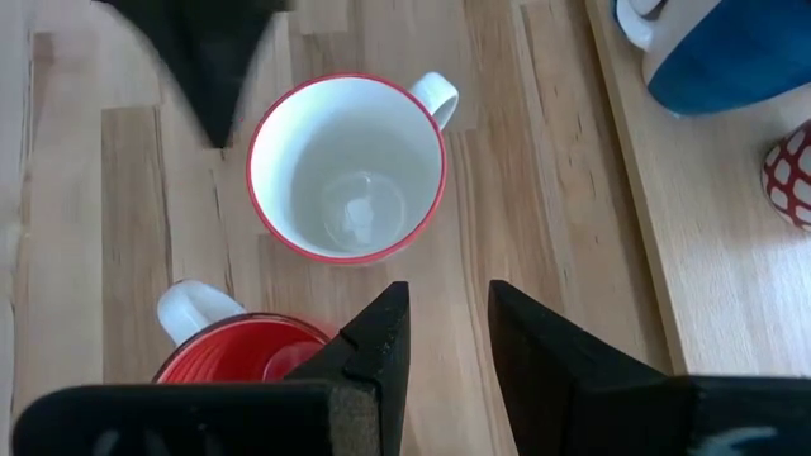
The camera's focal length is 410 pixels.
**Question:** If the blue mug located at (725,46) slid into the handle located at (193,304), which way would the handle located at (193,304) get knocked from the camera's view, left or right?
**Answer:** Left

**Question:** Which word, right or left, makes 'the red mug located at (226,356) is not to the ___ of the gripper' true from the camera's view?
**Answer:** Right

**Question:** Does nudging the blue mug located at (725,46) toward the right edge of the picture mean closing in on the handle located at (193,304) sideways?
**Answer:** No

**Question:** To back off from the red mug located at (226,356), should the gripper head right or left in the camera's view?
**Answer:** Right

